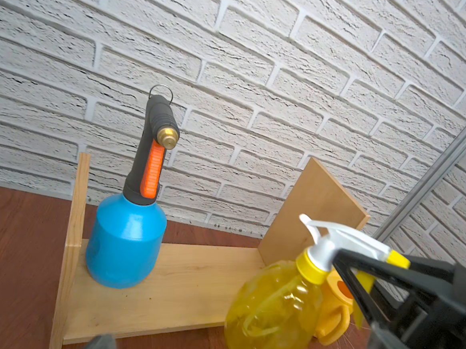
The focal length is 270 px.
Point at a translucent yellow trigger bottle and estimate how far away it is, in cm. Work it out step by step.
Location: (275, 308)
Endpoints: (227, 344), (363, 233)
Span in pixels = √((363 - 227)² + (344 - 233)²) = 176 px
Real span ≈ 16.5 cm
Distance = focal length · real span / span in pixels = 270 · 16.5 / 176 = 25.3 cm
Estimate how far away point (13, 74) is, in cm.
45.4
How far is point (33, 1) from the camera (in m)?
0.408
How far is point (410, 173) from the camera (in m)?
0.793
